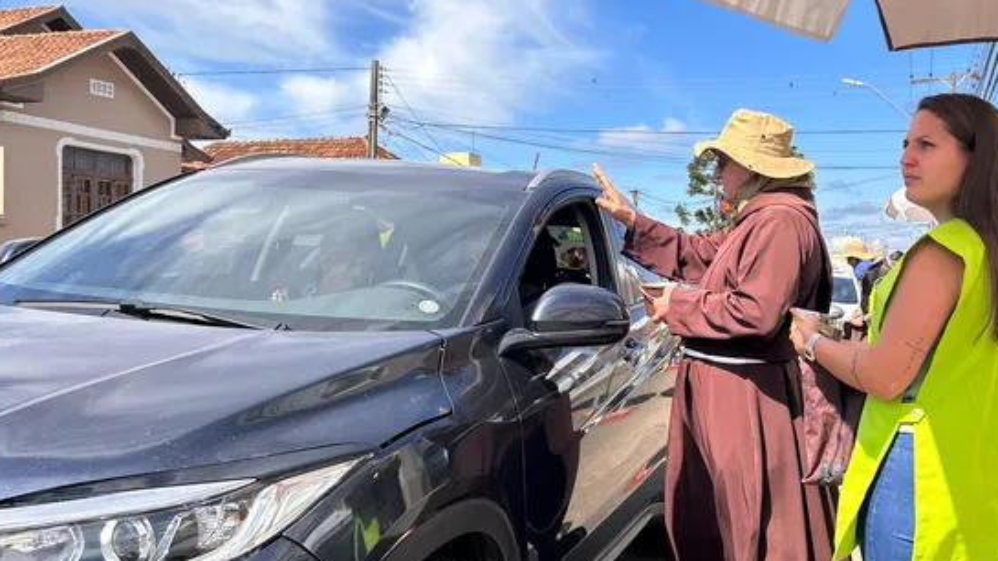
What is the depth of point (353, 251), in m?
2.615
